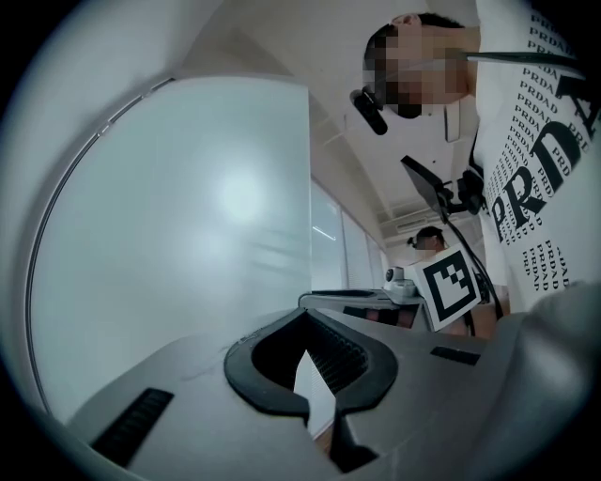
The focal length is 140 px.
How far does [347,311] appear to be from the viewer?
0.439ft

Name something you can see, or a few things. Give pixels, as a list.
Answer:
- glass door (188,234)
